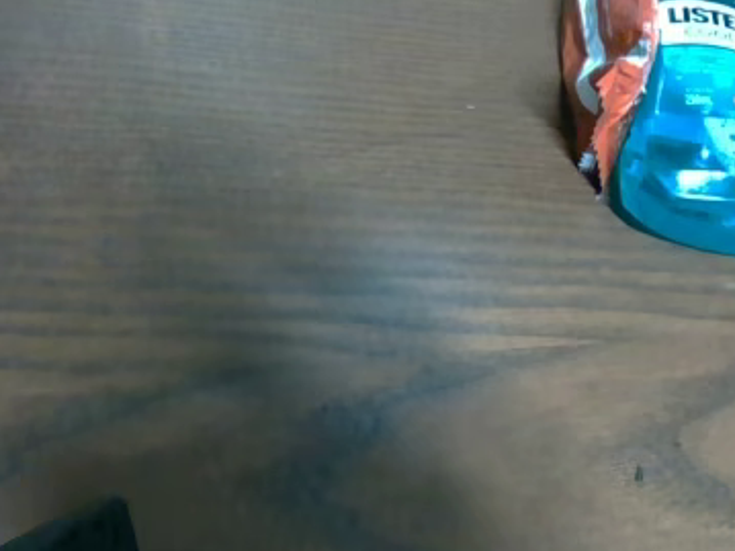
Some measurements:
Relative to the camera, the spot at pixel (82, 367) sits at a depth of 0.183 metres.
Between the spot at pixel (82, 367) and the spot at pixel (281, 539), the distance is 0.069 metres.
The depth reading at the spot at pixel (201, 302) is 0.196 metres.
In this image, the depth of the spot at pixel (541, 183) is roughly 0.236 metres.
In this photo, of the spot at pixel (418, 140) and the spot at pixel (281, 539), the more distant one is the spot at pixel (418, 140).
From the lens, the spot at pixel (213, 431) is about 0.180 metres away.
